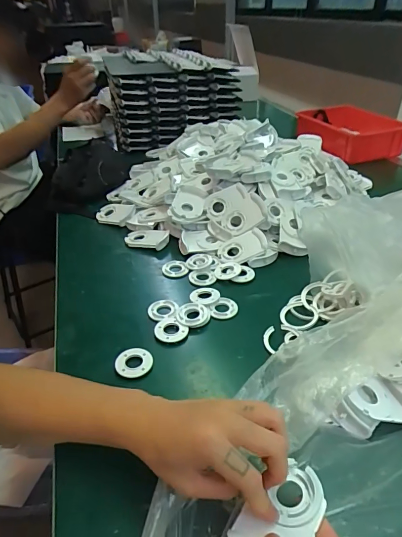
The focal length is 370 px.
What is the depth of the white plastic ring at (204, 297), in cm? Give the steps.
Endpoints: (189, 296), (220, 296)
Physical span ≈ 4.6 cm
Apparent span = 220 − 189 = 31 px
Distance = focal length × physical span / apparent span = 370 × 4.6 / 31 = 54.9 cm
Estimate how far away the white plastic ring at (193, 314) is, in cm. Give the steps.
Endpoints: (175, 315), (210, 315)
Physical span ≈ 4.8 cm
Apparent span = 210 − 175 = 35 px
Distance = focal length × physical span / apparent span = 370 × 4.8 / 35 = 50.7 cm
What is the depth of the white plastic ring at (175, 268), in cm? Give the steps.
Endpoints: (161, 269), (188, 269)
Physical span ≈ 4.5 cm
Apparent span = 188 − 161 = 27 px
Distance = focal length × physical span / apparent span = 370 × 4.5 / 27 = 61.7 cm
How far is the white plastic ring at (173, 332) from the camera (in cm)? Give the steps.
Endpoints: (153, 330), (189, 330)
Physical span ≈ 4.7 cm
Apparent span = 189 − 153 = 36 px
Distance = focal length × physical span / apparent span = 370 × 4.7 / 36 = 48.3 cm
